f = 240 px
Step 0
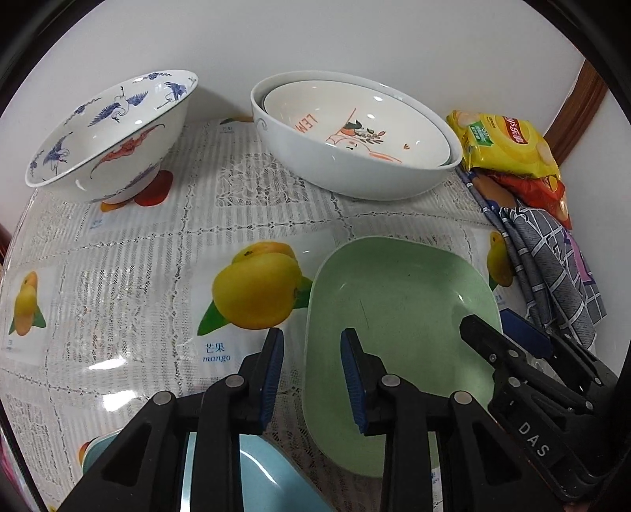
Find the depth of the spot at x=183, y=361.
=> 0.121 metres
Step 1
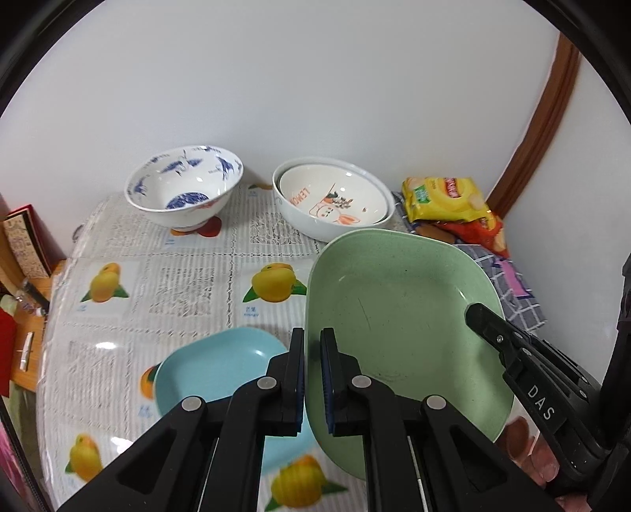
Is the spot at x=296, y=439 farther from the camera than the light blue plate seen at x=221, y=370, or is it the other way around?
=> the light blue plate seen at x=221, y=370
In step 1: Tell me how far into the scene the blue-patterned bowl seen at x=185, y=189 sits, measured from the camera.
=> 0.352 metres
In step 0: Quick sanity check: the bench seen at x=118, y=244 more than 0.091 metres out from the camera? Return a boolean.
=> true
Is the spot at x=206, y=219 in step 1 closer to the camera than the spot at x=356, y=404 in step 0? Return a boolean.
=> false
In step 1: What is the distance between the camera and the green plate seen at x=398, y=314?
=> 0.155 metres
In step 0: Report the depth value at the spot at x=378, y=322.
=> 0.151 metres
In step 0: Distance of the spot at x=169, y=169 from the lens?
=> 0.190 metres
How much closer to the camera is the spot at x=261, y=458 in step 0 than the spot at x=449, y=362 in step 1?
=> 0.060 metres
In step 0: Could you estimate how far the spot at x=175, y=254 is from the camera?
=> 0.152 metres
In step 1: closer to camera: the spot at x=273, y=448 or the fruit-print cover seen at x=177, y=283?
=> the spot at x=273, y=448
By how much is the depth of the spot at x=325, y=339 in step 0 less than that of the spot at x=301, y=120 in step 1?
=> 0.218 metres
